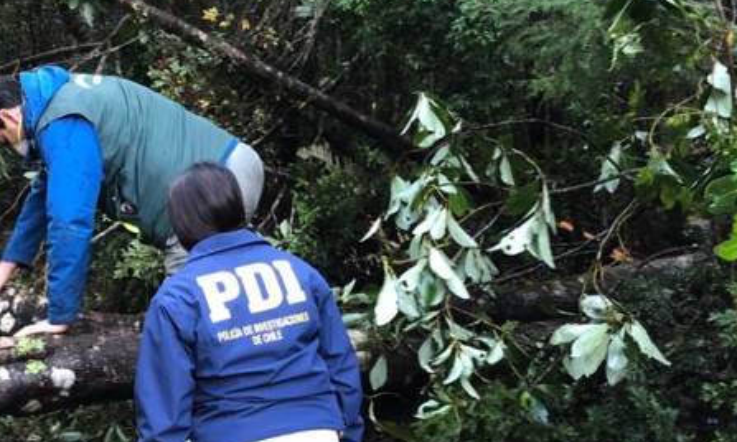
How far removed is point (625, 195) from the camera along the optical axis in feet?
13.2

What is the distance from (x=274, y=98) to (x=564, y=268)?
5.36 feet

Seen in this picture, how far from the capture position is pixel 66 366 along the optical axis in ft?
9.87

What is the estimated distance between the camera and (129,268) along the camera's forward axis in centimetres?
414

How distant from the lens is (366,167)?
436 cm

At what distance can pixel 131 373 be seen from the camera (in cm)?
316

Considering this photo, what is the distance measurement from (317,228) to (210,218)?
5.76ft

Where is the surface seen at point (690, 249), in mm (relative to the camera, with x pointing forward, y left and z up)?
(3858, -1261, -117)

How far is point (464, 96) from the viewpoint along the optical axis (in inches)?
155

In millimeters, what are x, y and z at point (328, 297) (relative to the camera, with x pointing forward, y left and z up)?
(2609, 117, -219)

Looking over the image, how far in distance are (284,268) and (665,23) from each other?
4.28ft

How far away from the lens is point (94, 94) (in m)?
3.04

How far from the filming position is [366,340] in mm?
3484

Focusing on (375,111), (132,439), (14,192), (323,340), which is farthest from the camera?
(14,192)

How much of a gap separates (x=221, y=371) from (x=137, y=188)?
42.1 inches

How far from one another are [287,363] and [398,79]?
2303mm

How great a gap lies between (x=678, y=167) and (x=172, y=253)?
5.63 feet

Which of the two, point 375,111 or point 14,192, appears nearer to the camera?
point 375,111

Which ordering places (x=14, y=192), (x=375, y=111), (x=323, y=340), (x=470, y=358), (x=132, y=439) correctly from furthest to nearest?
1. (x=14, y=192)
2. (x=375, y=111)
3. (x=132, y=439)
4. (x=470, y=358)
5. (x=323, y=340)

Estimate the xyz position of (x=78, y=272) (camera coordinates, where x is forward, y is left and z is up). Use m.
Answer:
(2.97, 0.98, -0.18)

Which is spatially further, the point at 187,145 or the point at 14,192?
the point at 14,192

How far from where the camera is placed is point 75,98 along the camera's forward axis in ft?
9.86

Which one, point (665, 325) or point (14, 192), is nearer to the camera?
point (665, 325)
